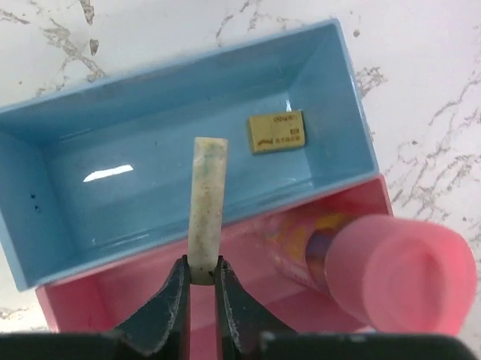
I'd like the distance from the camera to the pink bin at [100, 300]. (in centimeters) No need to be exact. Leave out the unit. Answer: 22
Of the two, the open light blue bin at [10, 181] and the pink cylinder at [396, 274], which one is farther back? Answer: open light blue bin
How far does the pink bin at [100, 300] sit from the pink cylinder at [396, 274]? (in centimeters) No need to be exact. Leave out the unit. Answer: 17
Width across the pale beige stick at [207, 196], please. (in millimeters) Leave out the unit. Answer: 12
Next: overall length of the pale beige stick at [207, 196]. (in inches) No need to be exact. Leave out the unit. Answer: 2
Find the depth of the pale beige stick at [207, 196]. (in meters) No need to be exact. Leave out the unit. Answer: 0.13
